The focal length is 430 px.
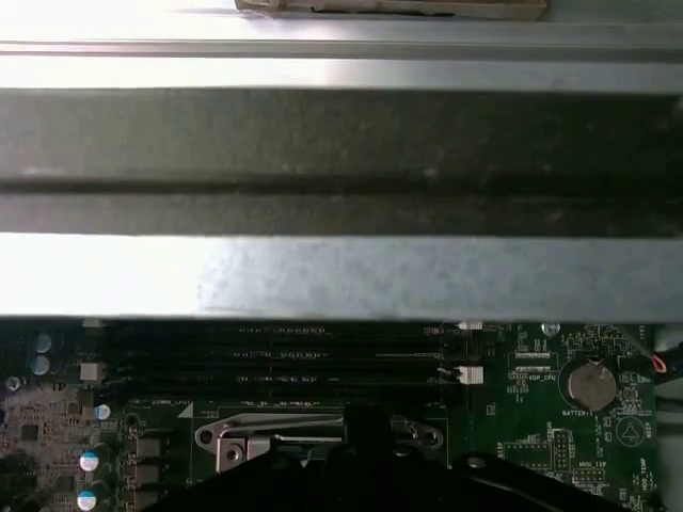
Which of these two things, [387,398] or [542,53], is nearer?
[387,398]

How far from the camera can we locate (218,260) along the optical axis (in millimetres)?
33

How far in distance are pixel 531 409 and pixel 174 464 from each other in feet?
0.50

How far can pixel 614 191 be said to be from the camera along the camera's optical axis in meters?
0.03

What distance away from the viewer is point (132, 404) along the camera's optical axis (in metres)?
0.18

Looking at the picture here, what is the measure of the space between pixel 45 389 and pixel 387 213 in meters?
0.20

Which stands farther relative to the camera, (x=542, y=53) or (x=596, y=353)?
(x=542, y=53)

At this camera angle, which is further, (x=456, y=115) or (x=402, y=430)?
(x=402, y=430)

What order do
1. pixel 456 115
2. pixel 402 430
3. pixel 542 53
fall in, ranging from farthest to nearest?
pixel 542 53 > pixel 402 430 > pixel 456 115

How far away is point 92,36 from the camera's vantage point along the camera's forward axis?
0.717 ft

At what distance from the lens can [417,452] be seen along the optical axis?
4.40 inches

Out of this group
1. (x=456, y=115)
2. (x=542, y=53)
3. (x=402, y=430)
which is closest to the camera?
(x=456, y=115)

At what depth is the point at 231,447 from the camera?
0.556 feet

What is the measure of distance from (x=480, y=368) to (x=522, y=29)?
17.8 cm

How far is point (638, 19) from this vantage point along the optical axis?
22.2cm

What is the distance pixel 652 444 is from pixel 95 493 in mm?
230

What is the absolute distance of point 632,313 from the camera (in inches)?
1.33

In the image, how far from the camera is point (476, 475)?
0.10 metres

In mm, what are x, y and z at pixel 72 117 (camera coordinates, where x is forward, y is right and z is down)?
(34, -21, -11)

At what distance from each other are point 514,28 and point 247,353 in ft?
0.69

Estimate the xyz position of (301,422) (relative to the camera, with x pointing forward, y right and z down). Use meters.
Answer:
(0.175, -0.016, 0.067)

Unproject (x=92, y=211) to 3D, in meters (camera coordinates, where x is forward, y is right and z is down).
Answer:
(0.034, -0.020, -0.004)
